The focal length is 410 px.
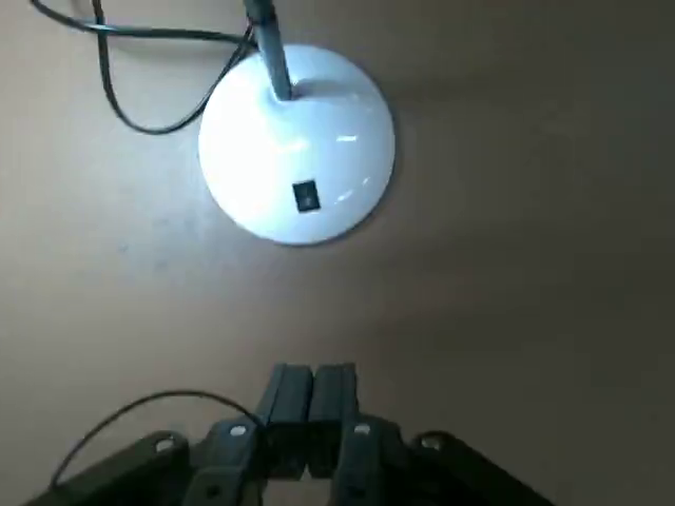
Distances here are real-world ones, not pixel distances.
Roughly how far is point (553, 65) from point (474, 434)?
11.31 inches

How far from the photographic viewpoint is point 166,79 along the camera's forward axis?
0.951 ft

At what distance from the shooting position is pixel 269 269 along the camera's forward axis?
306 mm

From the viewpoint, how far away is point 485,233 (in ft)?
1.01

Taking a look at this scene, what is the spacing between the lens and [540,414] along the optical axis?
323 mm

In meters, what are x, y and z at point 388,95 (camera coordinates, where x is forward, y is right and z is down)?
(0.295, 0.035, -0.118)

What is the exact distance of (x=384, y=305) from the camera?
0.31 meters

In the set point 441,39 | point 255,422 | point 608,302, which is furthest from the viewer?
point 608,302

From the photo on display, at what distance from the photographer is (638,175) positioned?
1.001ft

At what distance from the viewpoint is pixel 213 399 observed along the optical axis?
0.31 meters

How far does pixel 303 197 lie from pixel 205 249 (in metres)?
0.09

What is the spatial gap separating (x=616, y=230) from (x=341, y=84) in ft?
0.77

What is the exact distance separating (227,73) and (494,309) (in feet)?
0.87

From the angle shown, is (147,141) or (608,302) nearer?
(147,141)

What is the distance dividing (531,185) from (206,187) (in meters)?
0.24

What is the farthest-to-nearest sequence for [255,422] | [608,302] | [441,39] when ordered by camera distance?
[608,302] > [441,39] > [255,422]

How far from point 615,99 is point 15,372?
49.7 cm

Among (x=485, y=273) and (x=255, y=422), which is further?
(x=485, y=273)

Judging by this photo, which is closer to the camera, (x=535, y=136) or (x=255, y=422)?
(x=255, y=422)

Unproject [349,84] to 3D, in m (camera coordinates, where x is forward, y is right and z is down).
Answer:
(0.282, 0.006, -0.120)

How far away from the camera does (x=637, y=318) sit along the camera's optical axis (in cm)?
31.7

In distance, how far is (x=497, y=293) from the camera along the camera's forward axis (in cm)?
31.2

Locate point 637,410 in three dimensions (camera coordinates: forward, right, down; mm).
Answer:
(324, 238, 123)
